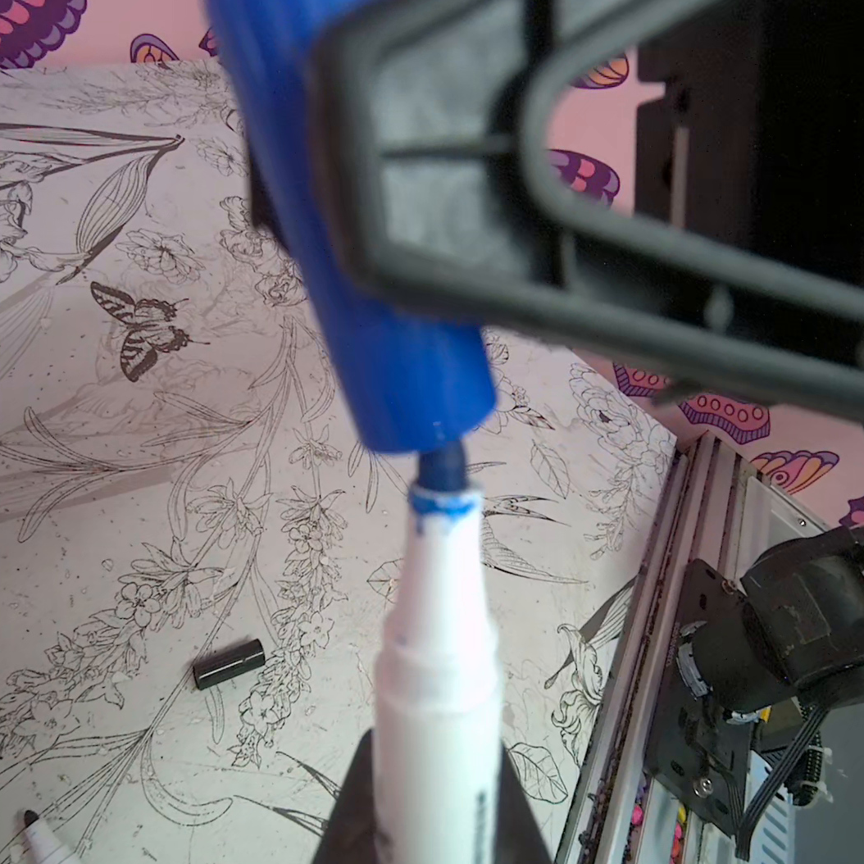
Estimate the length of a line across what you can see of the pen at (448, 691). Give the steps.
Actual span ≈ 1.3 cm
Opposite edges: (375, 691), (502, 691)
Apparent span = 502 - 375 = 127 px
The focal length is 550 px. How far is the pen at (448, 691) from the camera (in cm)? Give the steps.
Depth = focal length · actual span / apparent span = 550 · 1.3 / 127 = 5.6 cm
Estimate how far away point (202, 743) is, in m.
0.270
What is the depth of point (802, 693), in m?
0.345
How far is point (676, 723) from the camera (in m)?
0.383
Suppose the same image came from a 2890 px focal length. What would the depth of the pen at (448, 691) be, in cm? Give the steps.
Depth = focal length · actual span / apparent span = 2890 · 1.3 / 127 = 29.6 cm
